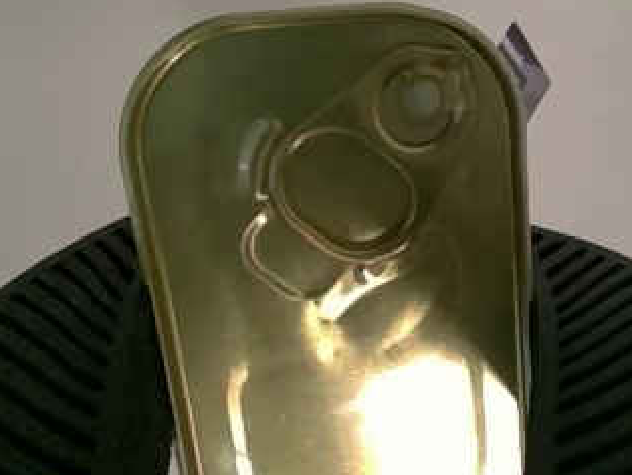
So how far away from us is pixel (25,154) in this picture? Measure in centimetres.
24.3
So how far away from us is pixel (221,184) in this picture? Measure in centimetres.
11.1
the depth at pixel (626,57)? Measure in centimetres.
47.7
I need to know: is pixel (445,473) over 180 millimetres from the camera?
nope
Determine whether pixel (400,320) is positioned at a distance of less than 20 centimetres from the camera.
yep
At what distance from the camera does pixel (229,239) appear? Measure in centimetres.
11.2
